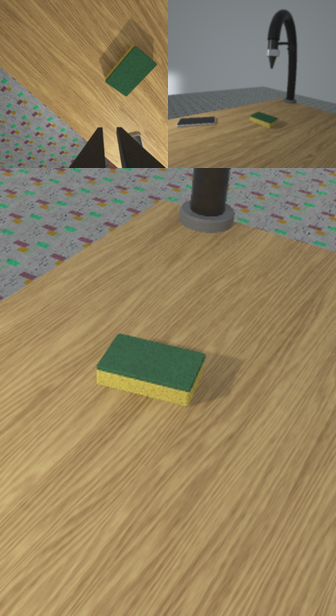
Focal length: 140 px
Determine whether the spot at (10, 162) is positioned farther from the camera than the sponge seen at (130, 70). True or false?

True

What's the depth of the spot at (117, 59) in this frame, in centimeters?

Roughly 32.9 cm

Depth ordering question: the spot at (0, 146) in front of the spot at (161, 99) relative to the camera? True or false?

False

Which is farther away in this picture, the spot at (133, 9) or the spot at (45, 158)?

The spot at (45, 158)

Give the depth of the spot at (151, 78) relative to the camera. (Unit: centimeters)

Roughly 34.2 cm

